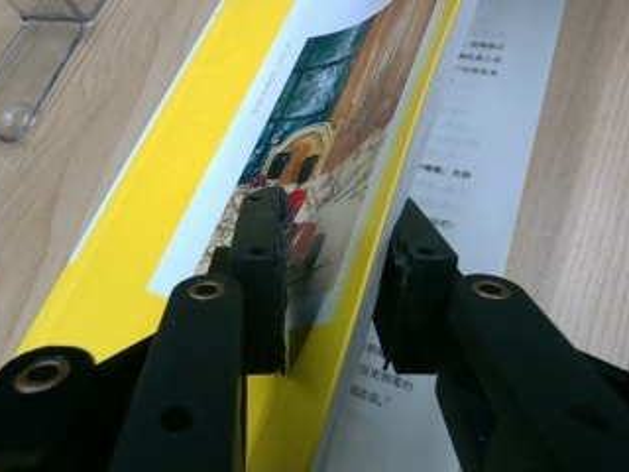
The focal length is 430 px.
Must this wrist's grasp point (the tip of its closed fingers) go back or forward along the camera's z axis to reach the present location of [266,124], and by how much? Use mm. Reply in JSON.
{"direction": "forward", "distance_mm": 44}

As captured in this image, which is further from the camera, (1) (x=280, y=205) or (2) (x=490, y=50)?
(2) (x=490, y=50)

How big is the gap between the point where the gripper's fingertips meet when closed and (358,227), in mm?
19

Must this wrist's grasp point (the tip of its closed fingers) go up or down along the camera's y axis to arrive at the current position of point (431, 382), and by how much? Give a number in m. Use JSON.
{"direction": "down", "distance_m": 0.043}

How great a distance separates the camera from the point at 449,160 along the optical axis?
0.531 feet

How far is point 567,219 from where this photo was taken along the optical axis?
146 millimetres

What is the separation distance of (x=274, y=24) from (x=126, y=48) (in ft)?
0.28

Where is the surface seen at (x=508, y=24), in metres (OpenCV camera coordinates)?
(0.081, -0.089, 0.183)

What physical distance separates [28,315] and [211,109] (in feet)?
0.36

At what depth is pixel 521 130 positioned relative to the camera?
0.16 metres

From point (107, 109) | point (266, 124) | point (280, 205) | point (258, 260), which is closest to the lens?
point (258, 260)

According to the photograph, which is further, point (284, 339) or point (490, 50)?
point (490, 50)

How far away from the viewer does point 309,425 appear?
79 millimetres

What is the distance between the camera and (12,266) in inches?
6.93

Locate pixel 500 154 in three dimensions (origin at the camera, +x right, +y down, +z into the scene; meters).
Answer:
(0.068, -0.030, 0.159)

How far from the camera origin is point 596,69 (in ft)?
0.55

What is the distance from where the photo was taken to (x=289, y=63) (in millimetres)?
170

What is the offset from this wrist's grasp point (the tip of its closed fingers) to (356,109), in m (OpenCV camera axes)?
(0.007, -0.038, 0.011)

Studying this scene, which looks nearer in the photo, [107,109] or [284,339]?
[284,339]

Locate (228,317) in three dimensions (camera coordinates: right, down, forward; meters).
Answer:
(-0.014, 0.013, 0.068)

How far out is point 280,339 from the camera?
0.270ft

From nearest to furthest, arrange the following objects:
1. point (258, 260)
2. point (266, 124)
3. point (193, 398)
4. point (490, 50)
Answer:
point (193, 398)
point (258, 260)
point (266, 124)
point (490, 50)

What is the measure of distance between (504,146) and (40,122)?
215 mm

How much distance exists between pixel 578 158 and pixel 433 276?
0.11m

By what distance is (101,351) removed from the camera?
0.458 ft

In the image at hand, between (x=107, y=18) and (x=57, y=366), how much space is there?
23.6cm

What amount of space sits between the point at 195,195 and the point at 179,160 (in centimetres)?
2.1
